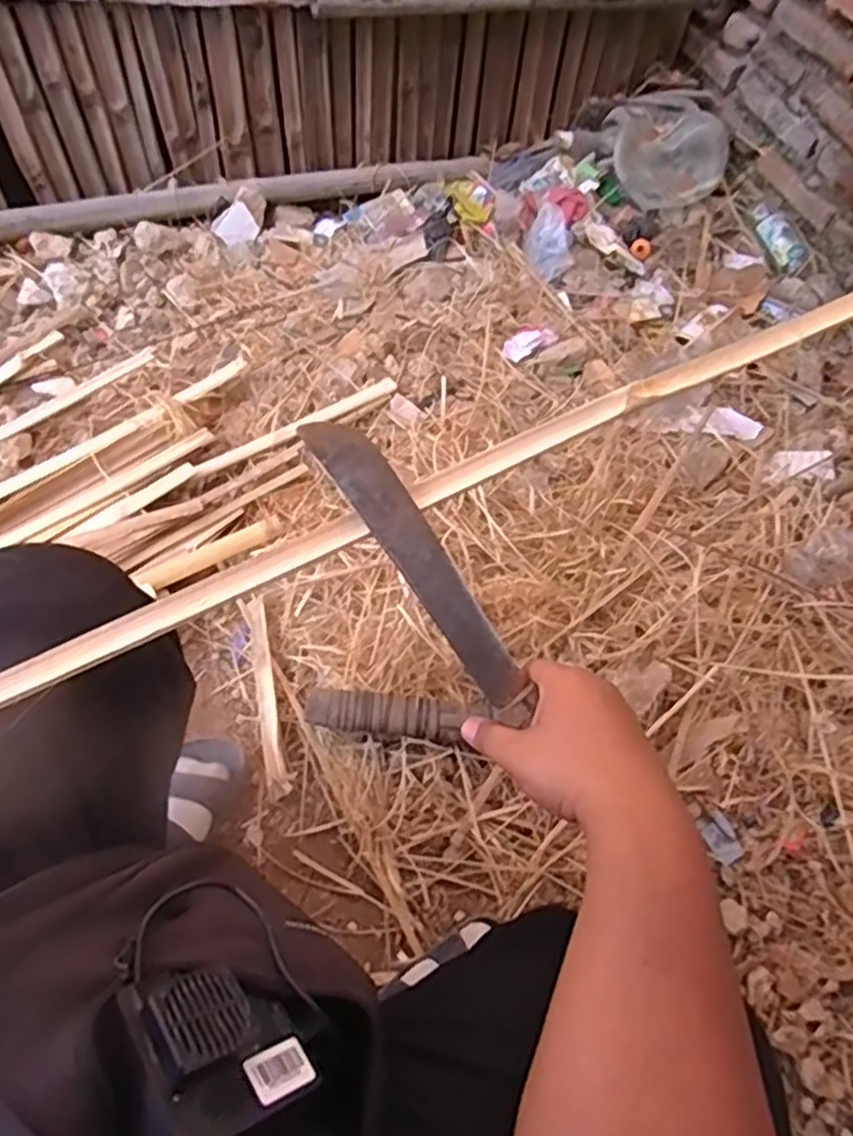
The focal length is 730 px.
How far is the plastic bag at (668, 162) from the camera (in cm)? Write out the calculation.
Edge pixels: (611, 155), (729, 155)
Actual size: about 22.5 cm
Size in pixels = 729 - 611 = 118 px
Distance from the camera = focal length * actual size / size in pixels = 730 * 22.5 / 118 = 139.2 cm
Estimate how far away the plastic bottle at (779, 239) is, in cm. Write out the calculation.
Edge pixels: (756, 205), (800, 269)
Actual size: about 14.0 cm
Size in pixels = sqrt((800 - 756)^2 + (269 - 205)^2) = 78 px
Distance from the camera = focal length * actual size / size in pixels = 730 * 14.0 / 78 = 131.0 cm
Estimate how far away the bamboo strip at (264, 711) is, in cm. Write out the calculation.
Edge pixels: (250, 598), (281, 798)
Actual size: about 24.0 cm
Size in pixels = sqrt((281 - 250)^2 + (798 - 598)^2) = 202 px
Distance from the camera = focal length * actual size / size in pixels = 730 * 24.0 / 202 = 86.7 cm
